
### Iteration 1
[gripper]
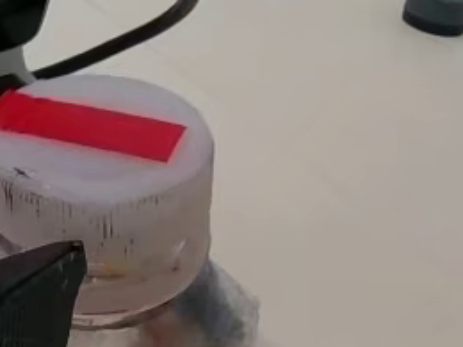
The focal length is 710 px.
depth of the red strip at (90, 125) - 13 centimetres.
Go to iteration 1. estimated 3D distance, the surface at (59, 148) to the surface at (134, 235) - 2 centimetres.
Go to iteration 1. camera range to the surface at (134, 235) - 12 centimetres.

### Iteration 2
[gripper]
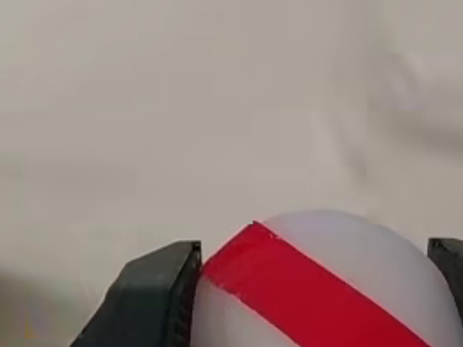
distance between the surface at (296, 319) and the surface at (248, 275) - 1 centimetre.

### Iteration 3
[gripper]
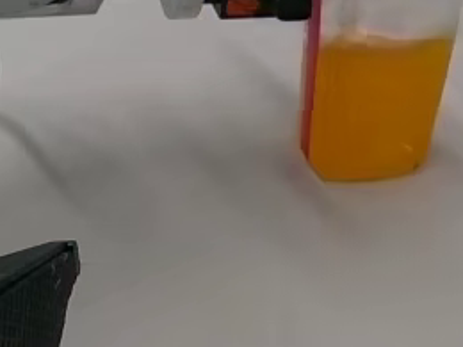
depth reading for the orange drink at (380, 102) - 29 centimetres.
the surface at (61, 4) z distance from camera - 24 centimetres.
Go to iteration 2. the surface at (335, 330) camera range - 8 centimetres.
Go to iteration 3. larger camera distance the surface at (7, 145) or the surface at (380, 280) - The surface at (7, 145).
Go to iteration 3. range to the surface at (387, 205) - 30 centimetres.
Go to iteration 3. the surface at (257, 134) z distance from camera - 34 centimetres.
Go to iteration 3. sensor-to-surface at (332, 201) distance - 30 centimetres.
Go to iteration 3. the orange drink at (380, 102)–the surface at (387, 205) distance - 4 centimetres.
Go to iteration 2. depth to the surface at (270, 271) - 9 centimetres.
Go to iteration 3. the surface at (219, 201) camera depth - 30 centimetres.
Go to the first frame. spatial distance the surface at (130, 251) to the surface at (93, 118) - 3 centimetres.
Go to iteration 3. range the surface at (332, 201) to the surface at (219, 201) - 5 centimetres.
